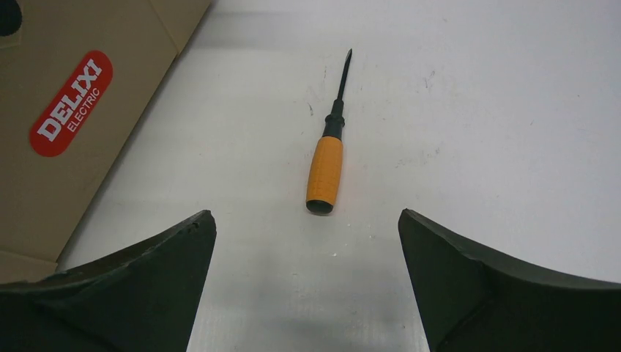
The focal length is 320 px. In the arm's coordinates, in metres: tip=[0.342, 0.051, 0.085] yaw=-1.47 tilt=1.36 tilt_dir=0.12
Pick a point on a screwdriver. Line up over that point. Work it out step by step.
Screwdriver: pixel (325, 172)
Where the gripper would land: (319, 253)
Error right in the picture ~ 0.006 m
Error up in the picture ~ 0.050 m
Picture right, in the arm's axes = (cos(yaw), sin(yaw)) = (cos(-1.47), sin(-1.47)) = (0.101, -0.995)
Picture up, in the arm's axes = (-sin(yaw), cos(yaw)) = (0.995, 0.101)
Move = error right * picture right + error up * picture up = 0.006 * (0.101, -0.995) + 0.050 * (0.995, 0.101) = (0.050, -0.001) m
Goal = tip + move = (0.342, 0.051) + (0.050, -0.001) = (0.392, 0.050) m
Distance to move = sqrt(0.050**2 + (-0.001)**2) = 0.050 m
Already lined up (within 0.02 m)? 0.050 >= 0.02, so no
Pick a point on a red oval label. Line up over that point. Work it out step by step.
Red oval label: pixel (71, 103)
Where the gripper would land: (319, 253)
Error right in the picture ~ -0.151 m
Error up in the picture ~ 0.082 m
Picture right, in the arm's axes = (cos(yaw), sin(yaw)) = (cos(-1.47), sin(-1.47)) = (0.101, -0.995)
Picture up, in the arm's axes = (-sin(yaw), cos(yaw)) = (0.995, 0.101)
Move = error right * picture right + error up * picture up = -0.151 * (0.101, -0.995) + 0.082 * (0.995, 0.101) = (0.066, 0.159) m
Goal = tip + move = (0.342, 0.051) + (0.066, 0.159) = (0.408, 0.210) m
Distance to move = sqrt(0.066**2 + 0.159**2) = 0.172 m
Already lined up (within 0.02 m)? 0.172 >= 0.02, so no
